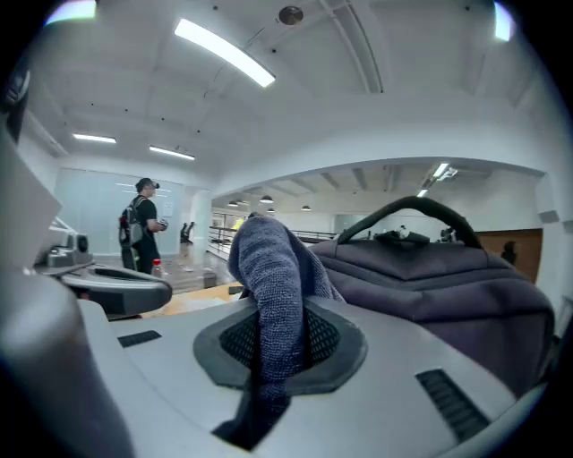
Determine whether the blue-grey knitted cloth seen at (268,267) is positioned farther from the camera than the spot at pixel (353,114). No
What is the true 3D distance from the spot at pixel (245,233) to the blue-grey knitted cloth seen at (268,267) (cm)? About 3.2cm
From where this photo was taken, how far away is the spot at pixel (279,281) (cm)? About 7.9cm
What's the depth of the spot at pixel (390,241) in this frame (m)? About 0.129m
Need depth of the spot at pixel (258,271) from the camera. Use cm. About 8.4cm
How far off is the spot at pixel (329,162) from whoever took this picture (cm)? About 199.6cm
